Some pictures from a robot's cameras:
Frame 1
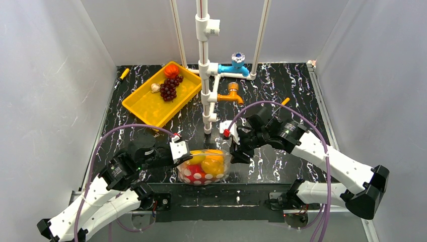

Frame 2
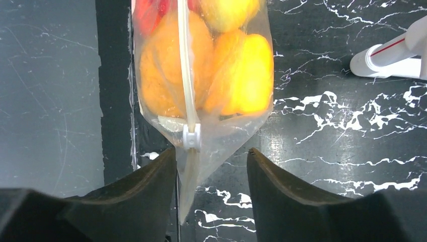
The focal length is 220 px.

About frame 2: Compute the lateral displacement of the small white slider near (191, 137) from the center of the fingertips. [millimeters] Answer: Left 12 mm
